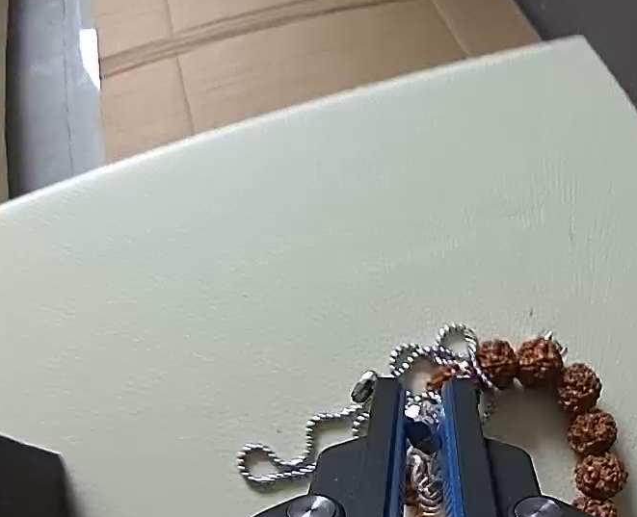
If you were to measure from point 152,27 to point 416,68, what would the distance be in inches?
16.82

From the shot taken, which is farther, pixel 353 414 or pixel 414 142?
pixel 414 142

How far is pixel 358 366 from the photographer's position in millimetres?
216

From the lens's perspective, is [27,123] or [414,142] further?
[27,123]

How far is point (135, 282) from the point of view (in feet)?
0.755

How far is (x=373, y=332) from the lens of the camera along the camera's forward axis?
220mm

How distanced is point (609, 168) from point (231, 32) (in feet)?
2.450

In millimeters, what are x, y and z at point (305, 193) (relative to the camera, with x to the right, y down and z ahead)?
(-5, -27, 244)

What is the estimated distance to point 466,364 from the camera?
20.9cm

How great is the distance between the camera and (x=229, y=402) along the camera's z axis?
21.1 cm

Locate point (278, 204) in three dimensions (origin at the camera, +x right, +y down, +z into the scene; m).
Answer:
(-0.016, -0.022, 0.243)

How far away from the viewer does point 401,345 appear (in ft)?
0.715

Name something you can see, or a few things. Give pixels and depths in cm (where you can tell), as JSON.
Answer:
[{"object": "cream table", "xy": [184, 267], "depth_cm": 23.3}, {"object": "brown bead bracelet", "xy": [584, 421]}, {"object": "silver chain", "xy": [309, 440]}]

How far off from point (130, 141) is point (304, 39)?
0.980ft

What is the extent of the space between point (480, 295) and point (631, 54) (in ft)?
2.060

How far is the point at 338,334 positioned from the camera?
0.724 feet

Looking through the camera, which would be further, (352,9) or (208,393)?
(352,9)

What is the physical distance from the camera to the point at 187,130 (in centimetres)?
79.3
